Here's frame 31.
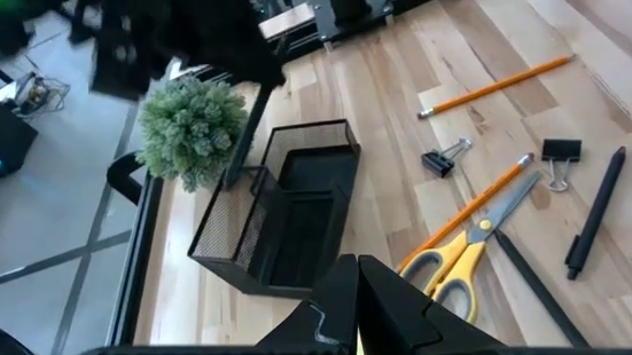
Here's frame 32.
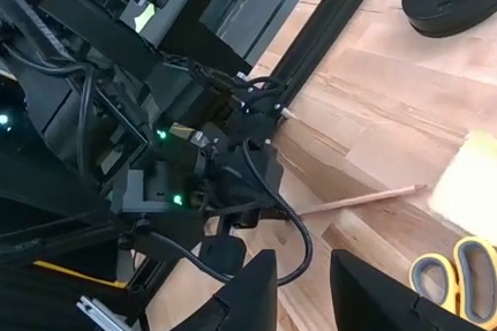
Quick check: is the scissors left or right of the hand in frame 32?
right
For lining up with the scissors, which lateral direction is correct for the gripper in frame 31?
right
